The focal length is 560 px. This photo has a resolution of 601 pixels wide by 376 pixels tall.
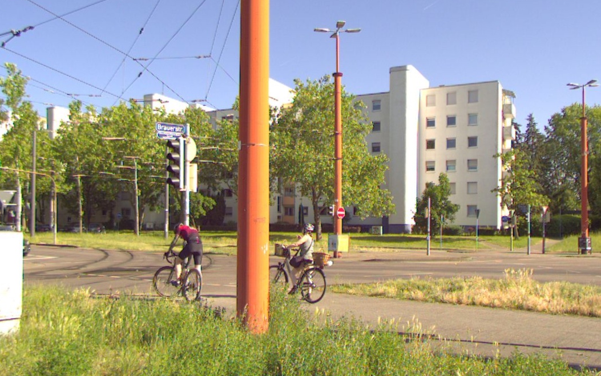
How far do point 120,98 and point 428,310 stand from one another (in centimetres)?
5950

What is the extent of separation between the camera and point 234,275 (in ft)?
24.5

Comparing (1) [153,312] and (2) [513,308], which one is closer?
(1) [153,312]

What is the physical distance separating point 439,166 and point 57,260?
185ft

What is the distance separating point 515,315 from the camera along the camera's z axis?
9545mm

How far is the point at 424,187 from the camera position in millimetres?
60961

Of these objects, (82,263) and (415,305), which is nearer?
(415,305)

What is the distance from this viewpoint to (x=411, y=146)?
239ft

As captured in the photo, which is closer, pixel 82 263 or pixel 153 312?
pixel 153 312

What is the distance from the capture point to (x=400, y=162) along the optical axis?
71278 mm

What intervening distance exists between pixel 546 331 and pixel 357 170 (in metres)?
50.8

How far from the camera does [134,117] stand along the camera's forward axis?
53358 millimetres

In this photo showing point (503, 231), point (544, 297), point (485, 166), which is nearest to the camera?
point (544, 297)

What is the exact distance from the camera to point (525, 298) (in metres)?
11.2

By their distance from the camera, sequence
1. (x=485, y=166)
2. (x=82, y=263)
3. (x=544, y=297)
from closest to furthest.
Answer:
(x=544, y=297), (x=82, y=263), (x=485, y=166)

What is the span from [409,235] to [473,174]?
1573cm

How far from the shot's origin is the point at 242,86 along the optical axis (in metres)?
7.65

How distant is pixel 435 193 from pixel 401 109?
15.5 metres

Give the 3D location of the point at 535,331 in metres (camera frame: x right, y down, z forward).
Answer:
(3.38, 1.99, 8.12)

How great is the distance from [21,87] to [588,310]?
46022 millimetres

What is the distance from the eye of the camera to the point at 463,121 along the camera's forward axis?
72308mm

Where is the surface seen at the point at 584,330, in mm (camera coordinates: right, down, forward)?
(4180, 2011, 8313)

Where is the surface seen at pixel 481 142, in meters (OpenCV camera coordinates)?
(22.55, -5.43, 71.16)
